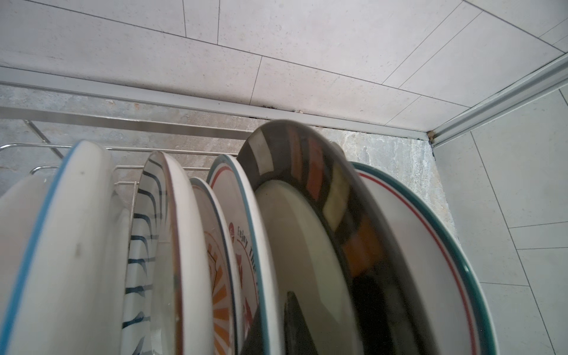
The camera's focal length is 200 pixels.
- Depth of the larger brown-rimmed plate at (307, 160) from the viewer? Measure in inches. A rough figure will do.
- 4 inches
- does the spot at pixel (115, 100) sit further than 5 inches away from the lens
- yes
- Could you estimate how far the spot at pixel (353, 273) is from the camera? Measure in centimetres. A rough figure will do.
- 7 centimetres
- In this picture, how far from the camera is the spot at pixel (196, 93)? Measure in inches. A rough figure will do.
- 13 inches
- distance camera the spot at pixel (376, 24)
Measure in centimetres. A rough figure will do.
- 25 centimetres
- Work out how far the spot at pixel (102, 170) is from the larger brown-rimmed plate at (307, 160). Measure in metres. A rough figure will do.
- 0.09 metres
